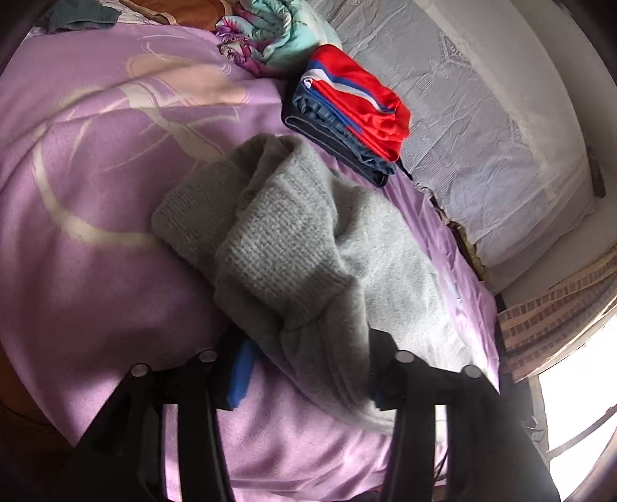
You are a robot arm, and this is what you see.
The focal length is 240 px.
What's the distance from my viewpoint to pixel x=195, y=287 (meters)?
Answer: That's 0.097 meters.
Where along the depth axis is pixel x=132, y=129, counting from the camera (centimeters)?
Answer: About 9.6 centimeters from the camera.
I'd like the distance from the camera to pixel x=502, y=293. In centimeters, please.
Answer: It's about 99.6 centimeters away.
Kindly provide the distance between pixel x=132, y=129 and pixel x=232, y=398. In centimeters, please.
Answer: Roughly 14.6 centimeters.
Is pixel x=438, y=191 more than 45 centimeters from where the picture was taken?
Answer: Yes
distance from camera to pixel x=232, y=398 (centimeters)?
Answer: Its depth is about 6.5 centimeters.
